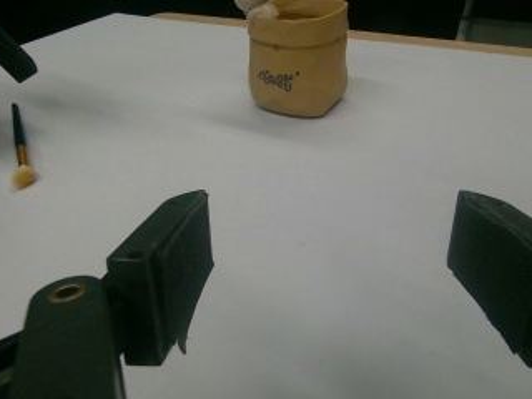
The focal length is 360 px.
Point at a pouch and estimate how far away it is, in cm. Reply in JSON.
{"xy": [298, 57], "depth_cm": 26.4}
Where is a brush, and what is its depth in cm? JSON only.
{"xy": [20, 150], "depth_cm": 28.1}
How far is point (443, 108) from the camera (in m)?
0.298
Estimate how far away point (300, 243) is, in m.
0.196
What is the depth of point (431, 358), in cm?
14.5
